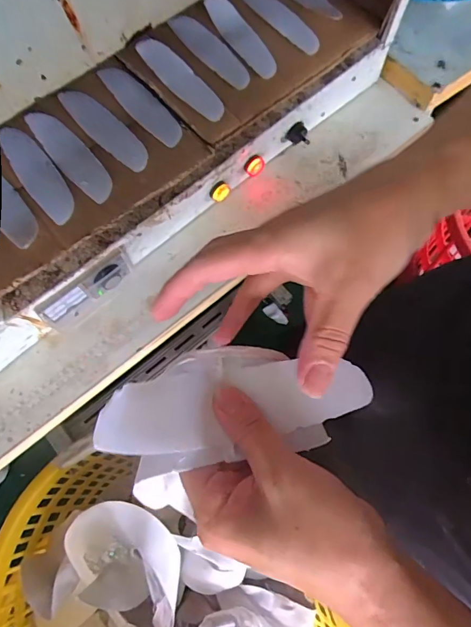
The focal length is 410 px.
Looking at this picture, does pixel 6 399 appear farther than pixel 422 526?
Yes

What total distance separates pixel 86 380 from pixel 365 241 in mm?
439

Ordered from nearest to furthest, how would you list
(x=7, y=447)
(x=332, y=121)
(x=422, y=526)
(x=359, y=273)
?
(x=359, y=273)
(x=422, y=526)
(x=7, y=447)
(x=332, y=121)

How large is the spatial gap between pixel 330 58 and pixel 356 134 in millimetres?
120

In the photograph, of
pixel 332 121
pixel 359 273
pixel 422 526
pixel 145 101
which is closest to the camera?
pixel 359 273

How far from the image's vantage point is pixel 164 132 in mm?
541

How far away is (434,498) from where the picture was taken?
0.274 m

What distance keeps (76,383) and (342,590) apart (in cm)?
42.5

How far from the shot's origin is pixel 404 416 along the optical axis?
0.942 ft

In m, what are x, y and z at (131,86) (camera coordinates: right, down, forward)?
(-0.142, -0.312, 0.563)

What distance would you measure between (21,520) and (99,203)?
471mm

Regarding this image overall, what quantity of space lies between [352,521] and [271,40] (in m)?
0.626

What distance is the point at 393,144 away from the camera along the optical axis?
651 mm

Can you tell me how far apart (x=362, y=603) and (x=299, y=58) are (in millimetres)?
632

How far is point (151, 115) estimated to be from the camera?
550 mm

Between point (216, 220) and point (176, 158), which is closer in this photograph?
point (176, 158)

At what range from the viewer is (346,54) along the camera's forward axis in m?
0.587

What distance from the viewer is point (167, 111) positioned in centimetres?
55.1

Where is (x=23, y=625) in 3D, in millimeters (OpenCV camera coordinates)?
(-304, 446, 606)

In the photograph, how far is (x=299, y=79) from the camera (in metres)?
0.568

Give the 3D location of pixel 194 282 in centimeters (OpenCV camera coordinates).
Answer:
(-2.3, -1.7, 23.1)

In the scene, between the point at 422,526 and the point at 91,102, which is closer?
the point at 422,526

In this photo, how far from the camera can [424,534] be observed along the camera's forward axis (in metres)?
0.293
